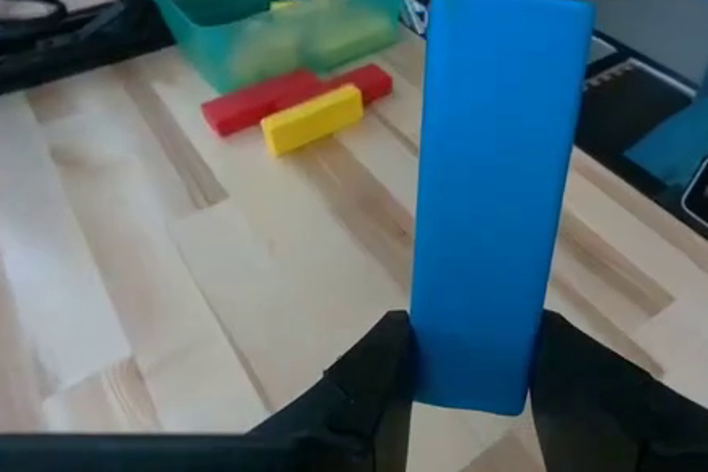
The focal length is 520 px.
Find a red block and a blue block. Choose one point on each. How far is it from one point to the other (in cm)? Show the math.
Red block: at (234, 110), depth ≈ 38.5 cm
Blue block: at (509, 41), depth ≈ 7.7 cm
Offset across the image ≈ 16.7 cm
Depth offset = 38.5 - 7.7 = 30.8 cm
Distance = √(offset across the image² + depth offset²) = √(16.7² + 30.8²) = 35.0 cm
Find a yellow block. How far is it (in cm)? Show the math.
Location: (306, 123)
Edges: (266, 138), (360, 101)
Span in the image = √((360 - 266)² + (138 - 101)²) = 101 px
Actual span ≈ 7.6 cm
Distance = focal length × actual span / span in the image = 520 × 7.6 / 101 = 39.1 cm
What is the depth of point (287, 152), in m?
0.38
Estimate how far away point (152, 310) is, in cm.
28.7
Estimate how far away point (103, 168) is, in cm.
36.1
